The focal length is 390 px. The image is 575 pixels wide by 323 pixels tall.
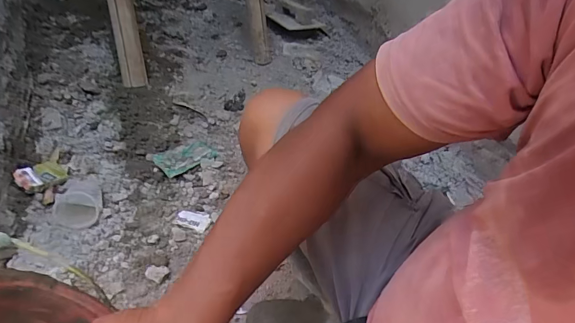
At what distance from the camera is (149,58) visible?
5.161 feet

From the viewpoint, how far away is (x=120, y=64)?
145.5cm

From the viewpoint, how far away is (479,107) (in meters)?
0.254

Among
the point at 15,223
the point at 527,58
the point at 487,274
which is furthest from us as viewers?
the point at 15,223

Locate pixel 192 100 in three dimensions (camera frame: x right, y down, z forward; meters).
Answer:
(-0.312, -0.201, 1.350)

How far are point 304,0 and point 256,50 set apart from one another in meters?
0.442

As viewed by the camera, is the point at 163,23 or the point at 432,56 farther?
the point at 163,23

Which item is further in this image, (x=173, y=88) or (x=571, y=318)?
(x=173, y=88)

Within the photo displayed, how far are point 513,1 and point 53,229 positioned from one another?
1.037 metres

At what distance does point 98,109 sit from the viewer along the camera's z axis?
1348 millimetres

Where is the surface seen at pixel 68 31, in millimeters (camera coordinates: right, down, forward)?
(-957, -571, 1866)

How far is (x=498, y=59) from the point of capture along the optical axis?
235 millimetres

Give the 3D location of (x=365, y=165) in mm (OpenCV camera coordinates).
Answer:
(71, 4, 342)

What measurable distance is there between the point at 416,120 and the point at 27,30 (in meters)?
1.858

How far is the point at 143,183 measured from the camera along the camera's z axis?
106.6 centimetres

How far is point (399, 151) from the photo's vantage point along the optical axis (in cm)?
33.0

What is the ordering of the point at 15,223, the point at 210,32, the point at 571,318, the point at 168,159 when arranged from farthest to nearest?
the point at 210,32 > the point at 168,159 > the point at 15,223 > the point at 571,318

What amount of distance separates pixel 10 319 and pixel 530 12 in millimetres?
521

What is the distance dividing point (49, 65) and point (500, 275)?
1753 millimetres

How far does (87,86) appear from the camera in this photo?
146.3 cm

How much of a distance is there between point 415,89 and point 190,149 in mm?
968

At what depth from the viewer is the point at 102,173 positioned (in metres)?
1.118

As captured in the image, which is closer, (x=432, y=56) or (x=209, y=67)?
(x=432, y=56)
